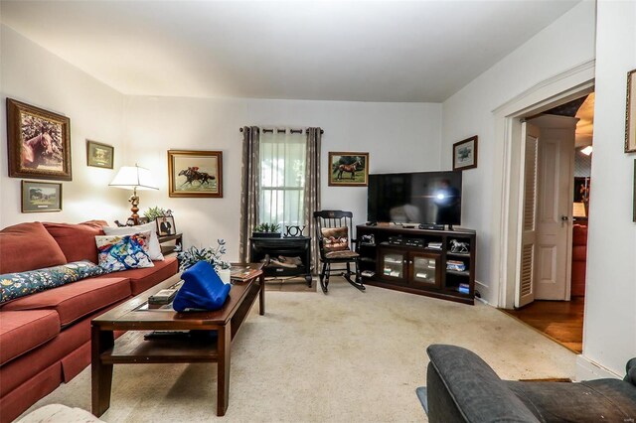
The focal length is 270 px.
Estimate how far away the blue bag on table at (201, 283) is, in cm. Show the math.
Edges: (175, 294), (229, 294)
Actual size ≈ 30.1 cm
Size in the image = 229 - 175 = 54 px
Distance = focal length × actual size / size in the image = 270 × 30.1 / 54 = 150.5 cm
